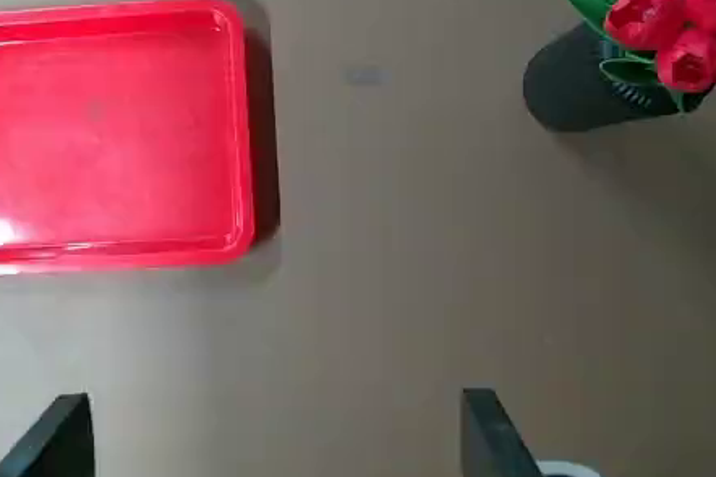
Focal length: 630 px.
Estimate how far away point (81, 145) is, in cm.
65.3
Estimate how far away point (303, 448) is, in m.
0.646
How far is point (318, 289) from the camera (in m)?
0.645
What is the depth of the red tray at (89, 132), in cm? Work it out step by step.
True span ≈ 26.2 cm
Edges: (89, 5), (103, 267)
Apparent span = √((103 − 89)² + (267 − 5)²) = 262 px
Distance from the camera = focal length × true span / apparent span = 630 × 26.2 / 262 = 63.0 cm
